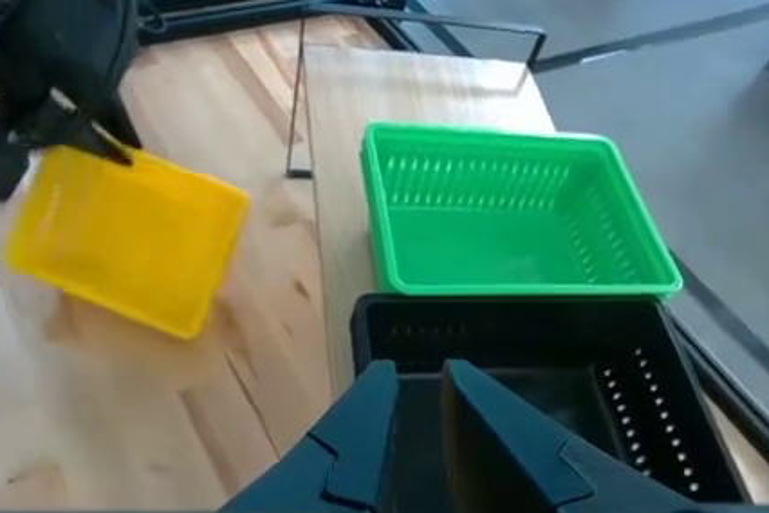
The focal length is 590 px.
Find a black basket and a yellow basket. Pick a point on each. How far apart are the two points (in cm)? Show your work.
Black basket: pixel (583, 353), depth ≈ 31.7 cm
Yellow basket: pixel (125, 232), depth ≈ 44.0 cm
Gap across the image ≈ 30.9 cm
Depth gap = 44.0 − 31.7 = 12.3 cm
Total distance = √(gap across the image² + depth gap²) = √(30.9² + 12.3²) = 33.3 cm
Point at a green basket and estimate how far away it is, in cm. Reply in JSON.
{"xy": [508, 212], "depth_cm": 38.5}
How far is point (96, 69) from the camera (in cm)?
32.7
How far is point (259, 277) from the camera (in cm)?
51.5
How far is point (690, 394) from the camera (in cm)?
26.8
